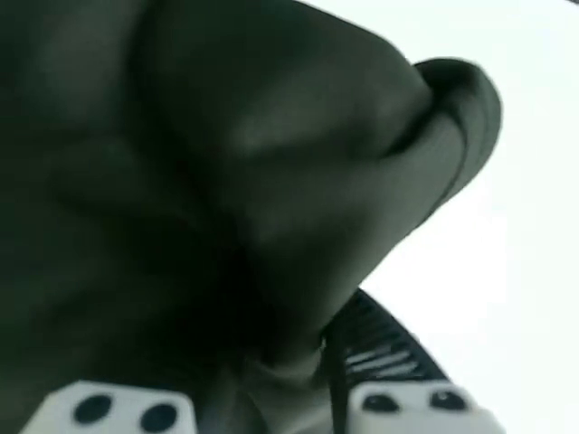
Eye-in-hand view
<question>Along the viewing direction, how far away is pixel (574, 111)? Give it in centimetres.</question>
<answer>Roughly 24.9 centimetres from the viewpoint.</answer>
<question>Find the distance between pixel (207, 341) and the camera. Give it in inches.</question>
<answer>Roughly 3.8 inches from the viewpoint.</answer>
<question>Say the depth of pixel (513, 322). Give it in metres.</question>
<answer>Estimated at 0.226 metres.</answer>
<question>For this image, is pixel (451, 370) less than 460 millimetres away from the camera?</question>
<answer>Yes</answer>
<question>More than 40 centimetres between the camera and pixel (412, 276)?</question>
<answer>No</answer>
